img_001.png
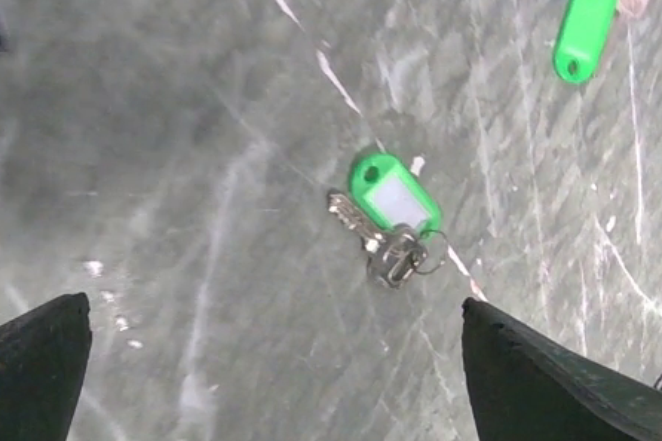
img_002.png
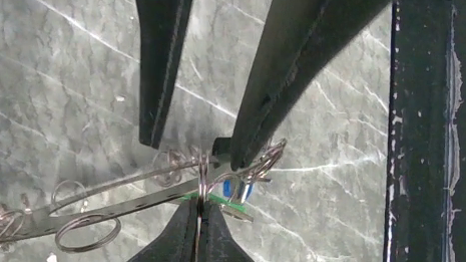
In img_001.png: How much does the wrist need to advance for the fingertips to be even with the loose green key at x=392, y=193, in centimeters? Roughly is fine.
8 centimetres
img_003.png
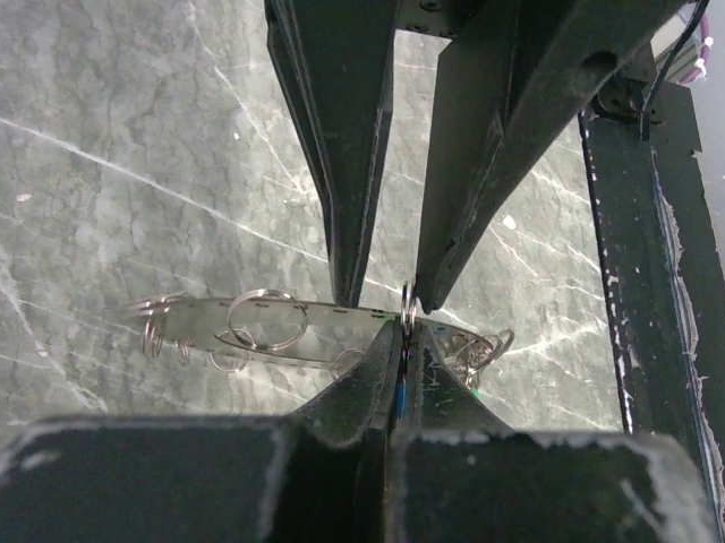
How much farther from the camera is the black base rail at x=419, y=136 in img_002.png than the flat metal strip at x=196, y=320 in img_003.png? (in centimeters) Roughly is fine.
13 centimetres
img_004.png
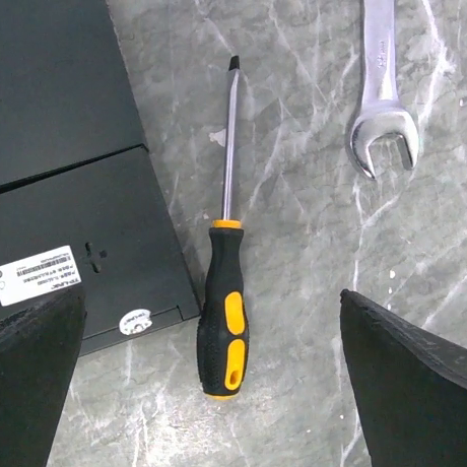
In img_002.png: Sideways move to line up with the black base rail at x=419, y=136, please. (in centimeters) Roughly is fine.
right 18 centimetres
